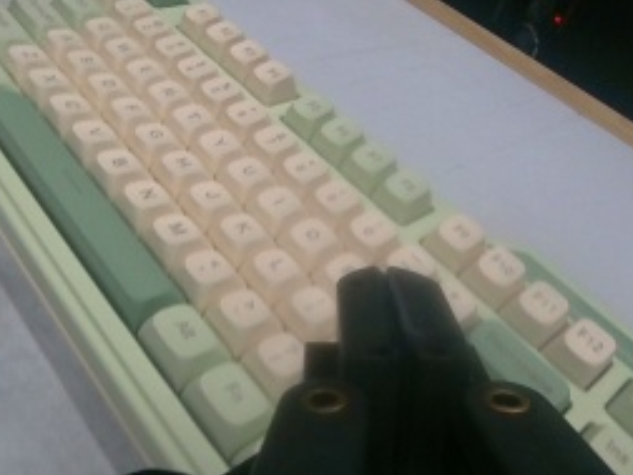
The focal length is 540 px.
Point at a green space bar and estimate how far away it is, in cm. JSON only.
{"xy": [136, 287], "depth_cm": 15.6}
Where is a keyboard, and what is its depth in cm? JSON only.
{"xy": [189, 192], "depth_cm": 18.5}
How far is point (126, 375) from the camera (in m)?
0.15
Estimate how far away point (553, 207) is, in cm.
29.6
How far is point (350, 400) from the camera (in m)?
0.07
